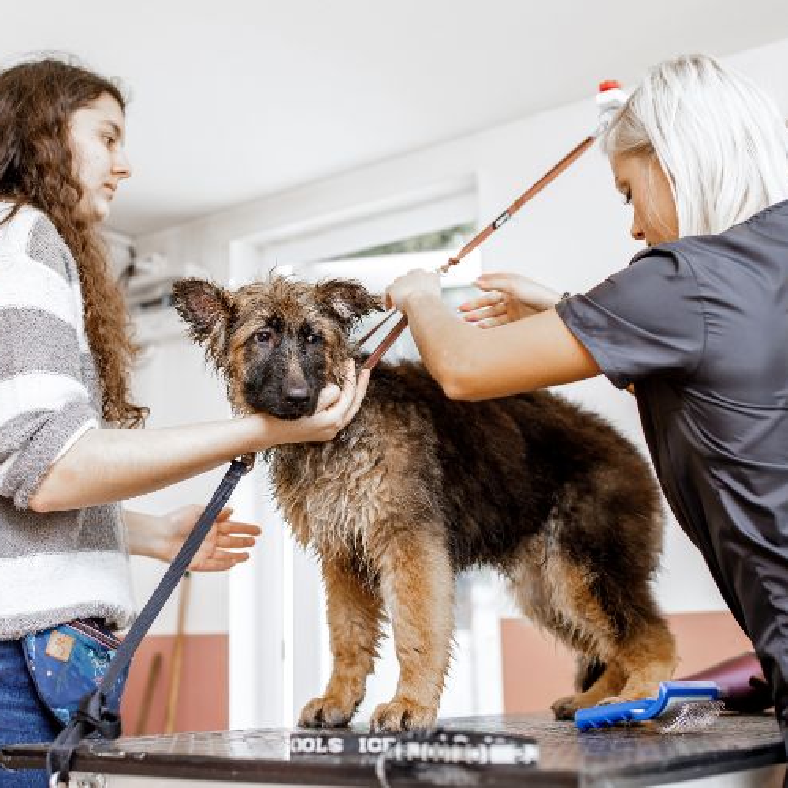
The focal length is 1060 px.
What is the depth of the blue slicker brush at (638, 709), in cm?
161.0
